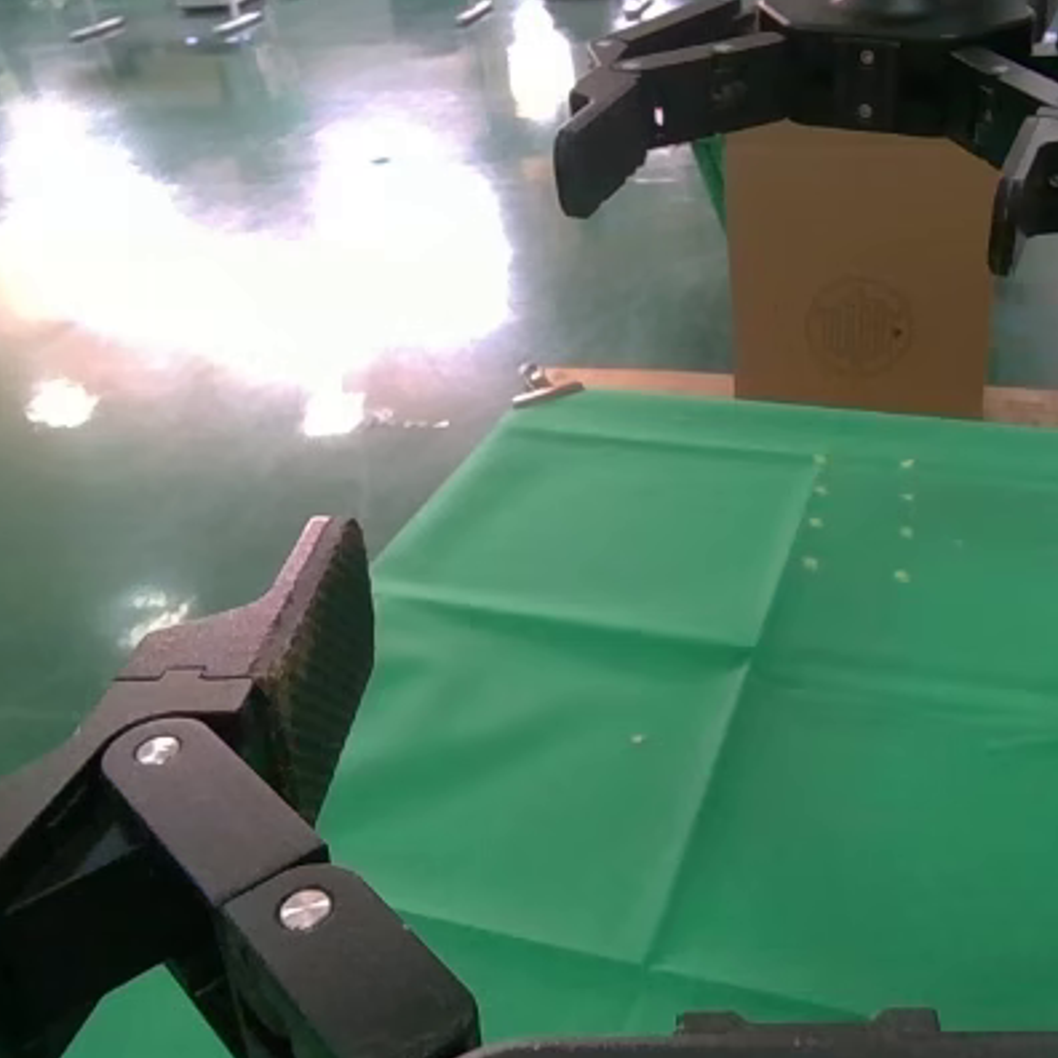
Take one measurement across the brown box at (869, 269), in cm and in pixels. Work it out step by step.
Real span ≈ 37.9 cm
Edge pixels: (730, 258), (991, 280)
Apparent span = √((991 - 730)² + (280 - 258)²) = 262 px
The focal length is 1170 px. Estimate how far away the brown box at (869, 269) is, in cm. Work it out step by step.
Distance = focal length · real span / apparent span = 1170 · 37.9 / 262 = 169.2 cm
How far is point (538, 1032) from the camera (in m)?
0.599
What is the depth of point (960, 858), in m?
0.687
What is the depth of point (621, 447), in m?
1.078
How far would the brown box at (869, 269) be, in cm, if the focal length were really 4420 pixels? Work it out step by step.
Distance = focal length · real span / apparent span = 4420 · 37.9 / 262 = 639.4 cm
